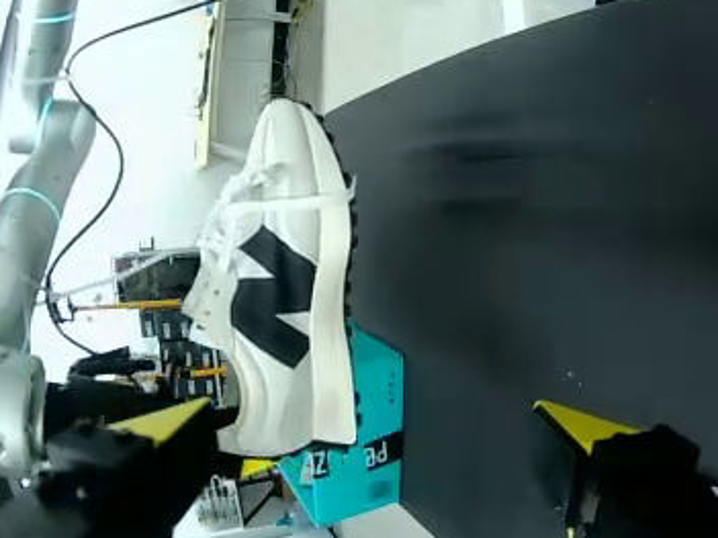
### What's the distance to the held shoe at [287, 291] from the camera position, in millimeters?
296 mm.

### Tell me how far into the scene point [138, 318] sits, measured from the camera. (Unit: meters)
2.827 m.

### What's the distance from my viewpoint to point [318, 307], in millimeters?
302 mm.

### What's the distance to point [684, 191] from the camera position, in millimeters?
259 mm.

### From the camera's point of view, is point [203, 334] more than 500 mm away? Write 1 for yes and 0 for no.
0

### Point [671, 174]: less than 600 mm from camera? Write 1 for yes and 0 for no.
1

